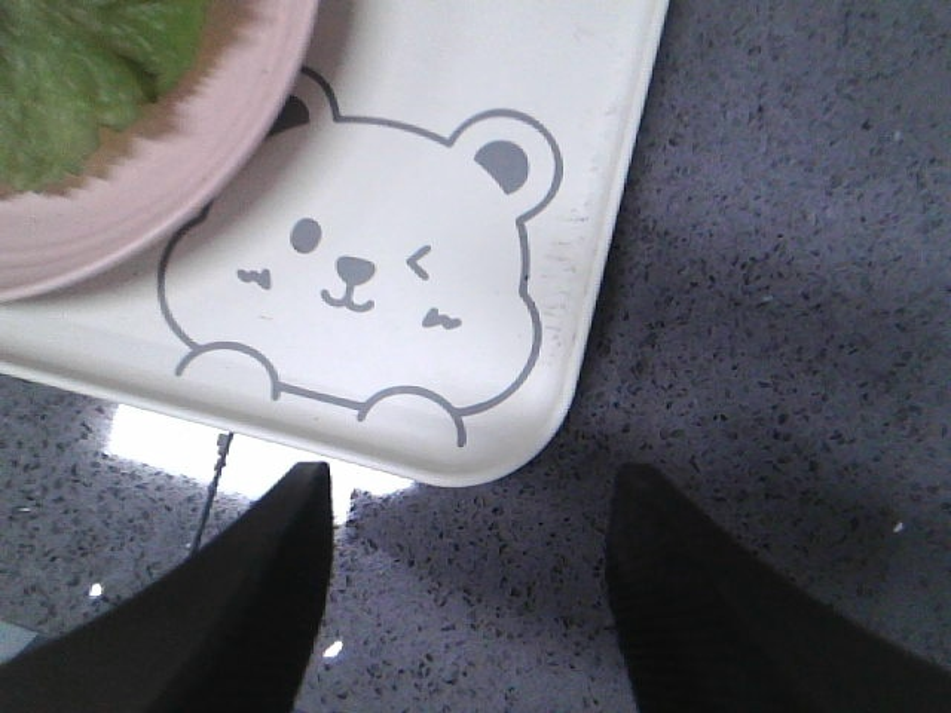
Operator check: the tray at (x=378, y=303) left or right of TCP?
In this image, the tray at (x=378, y=303) sits on the gripper's left.
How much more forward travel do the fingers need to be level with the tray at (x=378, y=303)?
The approach-axis offset between the TCP and the tray at (x=378, y=303) is 10.1 centimeters.
